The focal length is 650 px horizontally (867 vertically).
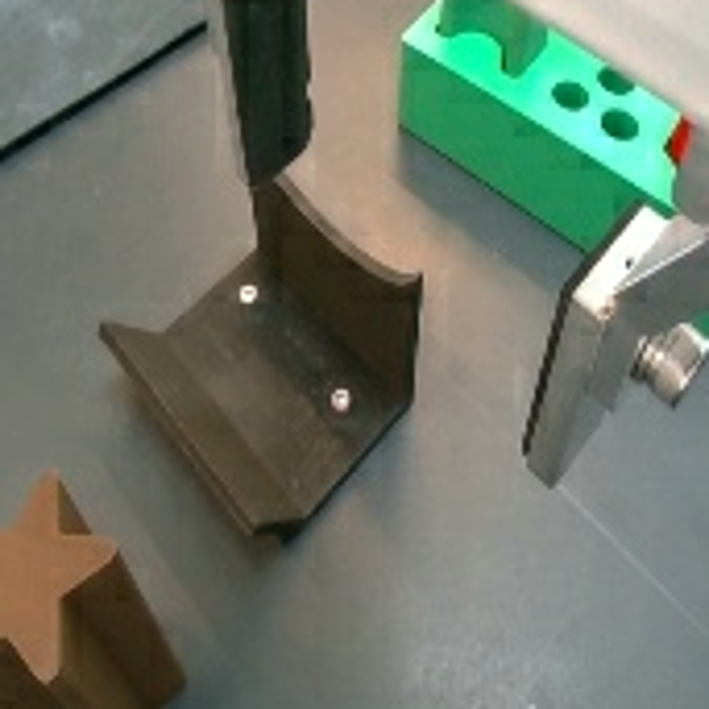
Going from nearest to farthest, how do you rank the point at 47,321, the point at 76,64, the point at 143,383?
the point at 143,383 < the point at 47,321 < the point at 76,64

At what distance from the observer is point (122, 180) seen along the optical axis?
0.427 m

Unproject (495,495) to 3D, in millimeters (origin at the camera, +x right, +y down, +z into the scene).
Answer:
(70, 53, 317)

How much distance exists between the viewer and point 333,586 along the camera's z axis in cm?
29.7

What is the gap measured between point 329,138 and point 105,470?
0.725ft

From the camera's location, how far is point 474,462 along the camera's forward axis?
32.6 cm

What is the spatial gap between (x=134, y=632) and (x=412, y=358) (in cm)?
15.8

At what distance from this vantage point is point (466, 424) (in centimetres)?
33.7

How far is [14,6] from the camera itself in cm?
44.0

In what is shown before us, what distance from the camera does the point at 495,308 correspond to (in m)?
0.373

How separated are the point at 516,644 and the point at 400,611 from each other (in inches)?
2.09

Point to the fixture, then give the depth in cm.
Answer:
(271, 387), 34.1 cm

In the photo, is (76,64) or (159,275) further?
(76,64)

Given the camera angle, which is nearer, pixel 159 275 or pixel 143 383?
pixel 143 383

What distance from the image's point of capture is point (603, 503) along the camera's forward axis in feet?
1.031

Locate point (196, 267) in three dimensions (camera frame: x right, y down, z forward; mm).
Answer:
(-94, -39, 391)

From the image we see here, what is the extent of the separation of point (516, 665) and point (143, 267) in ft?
0.879

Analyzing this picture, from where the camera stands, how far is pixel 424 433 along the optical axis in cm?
33.5
